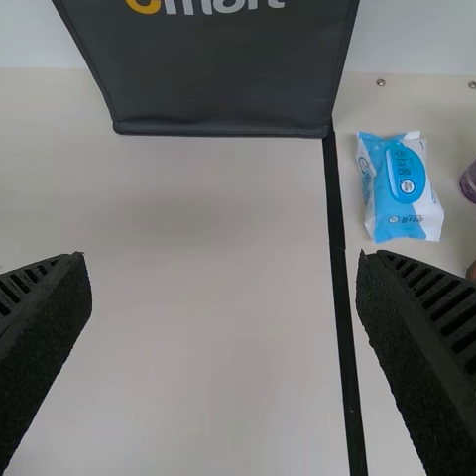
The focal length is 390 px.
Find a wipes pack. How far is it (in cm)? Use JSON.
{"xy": [404, 208], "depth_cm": 43.9}
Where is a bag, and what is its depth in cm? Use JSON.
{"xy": [181, 66], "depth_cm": 43.9}
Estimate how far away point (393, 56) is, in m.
0.570
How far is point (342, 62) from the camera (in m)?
0.436
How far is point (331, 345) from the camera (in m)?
0.425
